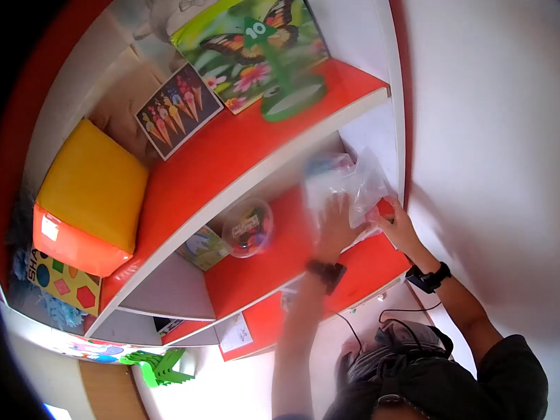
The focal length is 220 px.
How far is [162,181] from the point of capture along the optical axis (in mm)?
347

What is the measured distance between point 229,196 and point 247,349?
94.1 cm

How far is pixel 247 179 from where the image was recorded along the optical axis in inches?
9.05

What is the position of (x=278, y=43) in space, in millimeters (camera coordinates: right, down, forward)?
(-14, -230, 231)

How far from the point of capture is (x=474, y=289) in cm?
28.3

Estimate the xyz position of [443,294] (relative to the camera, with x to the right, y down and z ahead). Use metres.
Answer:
(0.297, 0.157, 0.288)

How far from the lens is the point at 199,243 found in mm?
637

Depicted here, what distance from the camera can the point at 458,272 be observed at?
13.65 inches

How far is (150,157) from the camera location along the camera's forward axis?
406mm

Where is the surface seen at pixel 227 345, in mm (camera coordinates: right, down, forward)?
(-299, 689, 932)

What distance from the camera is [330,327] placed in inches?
57.31

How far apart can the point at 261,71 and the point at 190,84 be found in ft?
0.48

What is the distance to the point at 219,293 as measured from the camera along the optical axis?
0.64 m

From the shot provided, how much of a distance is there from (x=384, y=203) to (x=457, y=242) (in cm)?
18.3

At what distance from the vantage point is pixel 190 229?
0.820ft
